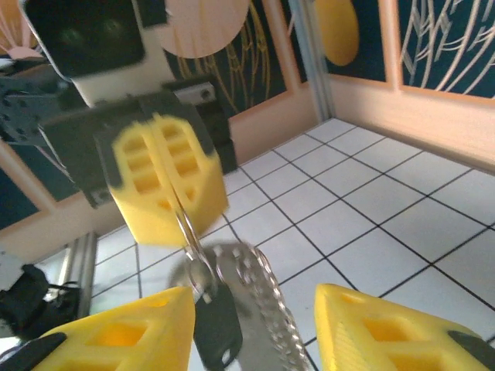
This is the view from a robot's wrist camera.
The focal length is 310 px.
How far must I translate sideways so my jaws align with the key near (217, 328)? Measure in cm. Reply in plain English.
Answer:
1.4 cm to the left, more or less.
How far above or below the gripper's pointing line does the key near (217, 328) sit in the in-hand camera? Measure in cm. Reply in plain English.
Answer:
Should be 3.3 cm down.
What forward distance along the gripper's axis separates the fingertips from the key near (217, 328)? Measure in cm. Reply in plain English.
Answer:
Close to 1.7 cm.
